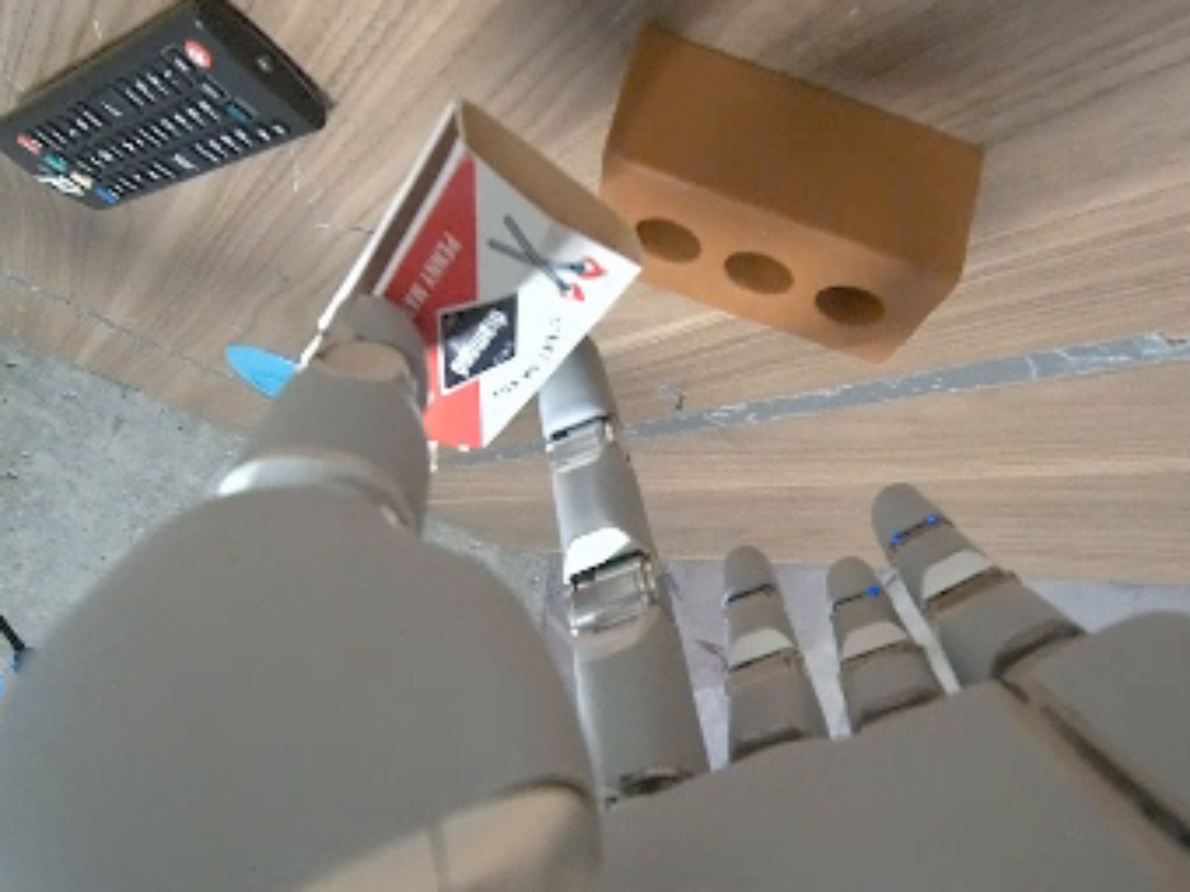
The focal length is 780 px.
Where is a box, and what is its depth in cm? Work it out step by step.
Pixel: (481, 281)
Edge pixels: (385, 219), (565, 363)
Apparent size = √((565 - 385)² + (363 - 219)²) = 231 px
Actual size ≈ 3.6 cm
Distance = focal length · actual size / apparent size = 780 · 3.6 / 231 = 12.2 cm
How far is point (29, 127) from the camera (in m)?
0.30
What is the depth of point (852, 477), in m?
0.47
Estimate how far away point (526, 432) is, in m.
0.56
